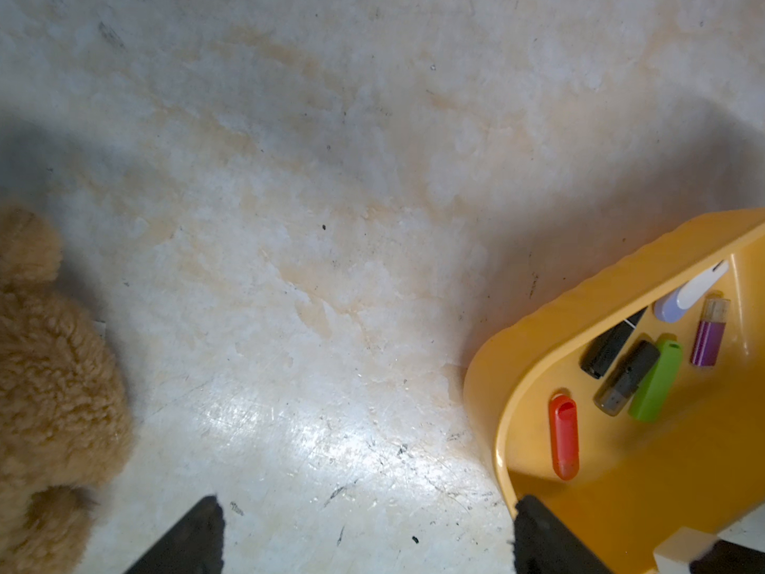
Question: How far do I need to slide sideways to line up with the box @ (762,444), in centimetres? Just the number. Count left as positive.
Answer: -24.4

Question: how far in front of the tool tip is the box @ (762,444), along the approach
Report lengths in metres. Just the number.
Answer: 0.102

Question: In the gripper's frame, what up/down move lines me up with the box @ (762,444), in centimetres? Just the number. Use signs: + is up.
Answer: -8.3

